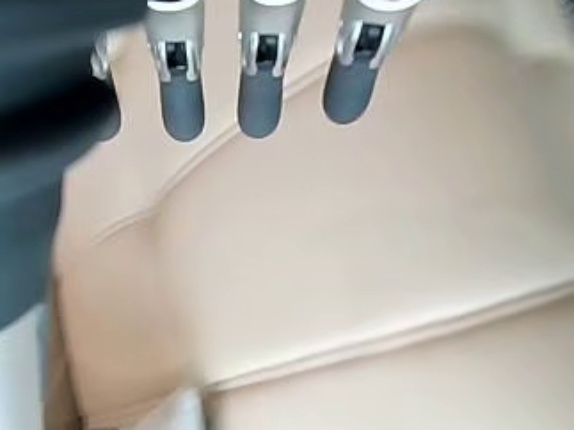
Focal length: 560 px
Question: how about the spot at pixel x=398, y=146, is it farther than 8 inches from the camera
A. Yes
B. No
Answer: A

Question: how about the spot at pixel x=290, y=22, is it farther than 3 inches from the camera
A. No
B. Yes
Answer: B

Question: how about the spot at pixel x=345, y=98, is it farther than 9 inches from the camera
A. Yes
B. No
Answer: B

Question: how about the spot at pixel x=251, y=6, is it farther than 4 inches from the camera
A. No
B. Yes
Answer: B

